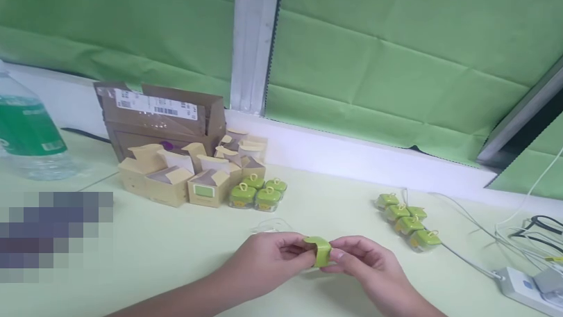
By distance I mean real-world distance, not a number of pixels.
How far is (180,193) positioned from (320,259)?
297mm

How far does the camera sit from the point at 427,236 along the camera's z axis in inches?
14.02

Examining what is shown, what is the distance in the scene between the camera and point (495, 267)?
330mm

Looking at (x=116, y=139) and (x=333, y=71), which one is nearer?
(x=116, y=139)

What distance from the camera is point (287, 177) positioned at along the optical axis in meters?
0.605

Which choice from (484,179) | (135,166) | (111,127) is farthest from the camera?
(484,179)

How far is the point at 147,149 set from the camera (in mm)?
432

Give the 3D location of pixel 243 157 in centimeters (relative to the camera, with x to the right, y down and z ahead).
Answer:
(-7.9, 0.0, 52.4)

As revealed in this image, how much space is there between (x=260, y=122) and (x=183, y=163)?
12.43 inches

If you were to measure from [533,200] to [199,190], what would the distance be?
0.992 metres

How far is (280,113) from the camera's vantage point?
67.8 cm

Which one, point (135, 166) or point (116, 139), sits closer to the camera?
point (135, 166)

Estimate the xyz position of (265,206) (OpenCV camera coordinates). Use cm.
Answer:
(-3.2, 12.4, 43.9)

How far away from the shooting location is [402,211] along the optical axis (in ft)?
1.459

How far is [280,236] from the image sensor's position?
25.5cm

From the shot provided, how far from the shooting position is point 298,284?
284 millimetres

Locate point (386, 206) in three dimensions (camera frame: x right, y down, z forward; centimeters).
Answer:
(24.9, 14.9, 48.3)

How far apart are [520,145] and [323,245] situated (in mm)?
792

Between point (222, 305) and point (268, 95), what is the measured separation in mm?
621

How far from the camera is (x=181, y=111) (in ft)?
1.543

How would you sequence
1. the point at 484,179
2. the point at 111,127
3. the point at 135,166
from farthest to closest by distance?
the point at 484,179 > the point at 111,127 > the point at 135,166

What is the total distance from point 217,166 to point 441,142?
66.1 centimetres
